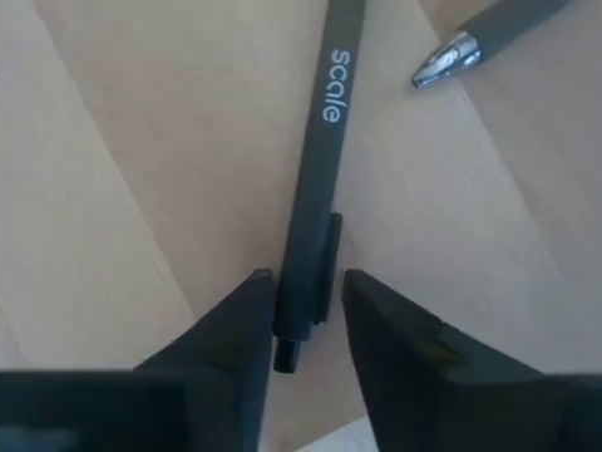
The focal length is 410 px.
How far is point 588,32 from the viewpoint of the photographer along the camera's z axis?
112 mm

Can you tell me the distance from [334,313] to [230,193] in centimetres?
4.2

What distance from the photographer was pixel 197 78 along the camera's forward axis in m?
0.106

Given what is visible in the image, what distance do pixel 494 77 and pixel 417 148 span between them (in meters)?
0.028

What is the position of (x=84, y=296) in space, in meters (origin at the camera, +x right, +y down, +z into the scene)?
(-0.058, 0.019, 0.105)

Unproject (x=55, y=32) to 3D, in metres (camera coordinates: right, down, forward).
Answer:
(-0.065, -0.051, 0.103)

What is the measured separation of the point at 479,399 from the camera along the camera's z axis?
49 millimetres

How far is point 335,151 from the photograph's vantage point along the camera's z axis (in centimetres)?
10.2

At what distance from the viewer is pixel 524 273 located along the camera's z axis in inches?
4.44

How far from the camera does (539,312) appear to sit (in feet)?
0.372

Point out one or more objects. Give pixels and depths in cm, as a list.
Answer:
- black pen [317, 151]: 10.2 cm

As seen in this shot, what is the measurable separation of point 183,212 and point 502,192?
0.277 ft

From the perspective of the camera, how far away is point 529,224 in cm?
11.3

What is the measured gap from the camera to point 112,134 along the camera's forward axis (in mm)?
104

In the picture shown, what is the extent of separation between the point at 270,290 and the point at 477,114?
72 millimetres
